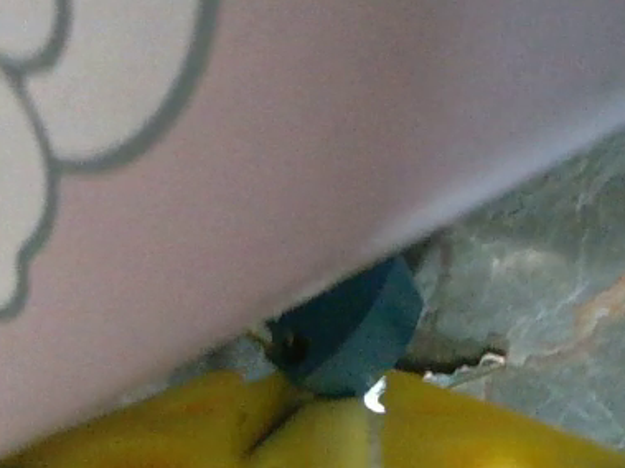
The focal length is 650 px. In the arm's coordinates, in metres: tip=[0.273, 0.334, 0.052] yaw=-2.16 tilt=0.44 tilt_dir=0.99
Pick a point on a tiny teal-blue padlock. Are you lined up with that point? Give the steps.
Tiny teal-blue padlock: pixel (350, 328)
Going straight down, the gripper lands at: (314, 401)
Offset right in the image ≈ 0.004 m
Offset up in the image ≈ 0.011 m
Image right, in the arm's axes = (cos(yaw), sin(yaw)) = (cos(-2.16), sin(-2.16)) = (-0.556, -0.831)
Image up, in the arm's axes = (-sin(yaw), cos(yaw)) = (0.831, -0.556)
Move = offset right × image right + offset up × image up = 0.004 × (-0.556, -0.831) + 0.011 × (0.831, -0.556) = (0.007, -0.009) m
Target = tip + move = (0.273, 0.334) + (0.007, -0.009) = (0.280, 0.325) m
Distance to move = √(0.007² + (-0.009)²) = 0.011 m
Lined up (within 0.02 m)? 0.011 < 0.02, so yes
